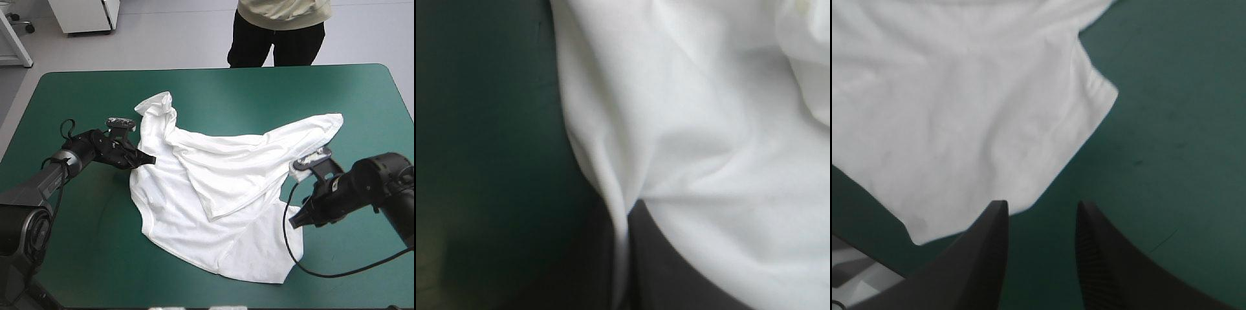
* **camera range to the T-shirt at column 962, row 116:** 24.5 cm
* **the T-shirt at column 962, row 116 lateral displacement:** left by 6.0 cm
